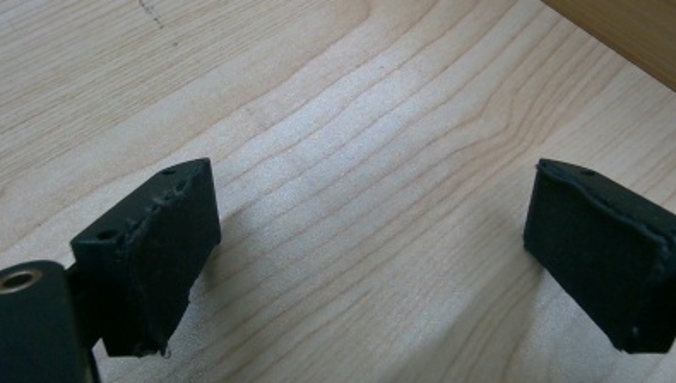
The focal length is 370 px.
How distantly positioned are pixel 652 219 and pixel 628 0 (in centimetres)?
9.0

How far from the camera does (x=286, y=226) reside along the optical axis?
102 mm

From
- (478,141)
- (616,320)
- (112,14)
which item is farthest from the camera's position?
(112,14)

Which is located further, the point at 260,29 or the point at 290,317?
the point at 260,29

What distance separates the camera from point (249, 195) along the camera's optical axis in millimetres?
105

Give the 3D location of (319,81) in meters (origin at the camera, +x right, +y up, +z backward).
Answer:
(-0.006, 0.036, -0.121)

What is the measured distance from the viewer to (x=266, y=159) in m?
0.110

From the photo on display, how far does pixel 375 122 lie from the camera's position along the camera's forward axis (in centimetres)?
11.4

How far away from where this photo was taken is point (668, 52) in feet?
0.368

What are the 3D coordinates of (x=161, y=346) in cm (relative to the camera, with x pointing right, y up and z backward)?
(-3.2, -2.9, -6.9)

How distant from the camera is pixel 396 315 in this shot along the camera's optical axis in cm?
9.2

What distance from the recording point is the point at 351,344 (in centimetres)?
9.0

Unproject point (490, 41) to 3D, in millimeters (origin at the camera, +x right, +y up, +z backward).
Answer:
(53, 52, -127)

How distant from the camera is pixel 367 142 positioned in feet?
0.366

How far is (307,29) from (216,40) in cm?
3.1

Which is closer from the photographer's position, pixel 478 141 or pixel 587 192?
pixel 587 192

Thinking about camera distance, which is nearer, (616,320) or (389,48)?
(616,320)

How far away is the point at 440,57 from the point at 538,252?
0.231ft

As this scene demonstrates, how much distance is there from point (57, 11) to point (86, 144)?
0.200 ft

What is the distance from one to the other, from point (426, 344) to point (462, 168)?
50 millimetres

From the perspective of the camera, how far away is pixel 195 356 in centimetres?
8.9

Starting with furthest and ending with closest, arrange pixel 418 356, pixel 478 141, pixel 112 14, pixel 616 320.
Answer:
pixel 112 14
pixel 478 141
pixel 418 356
pixel 616 320

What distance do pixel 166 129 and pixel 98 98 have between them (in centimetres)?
2.7
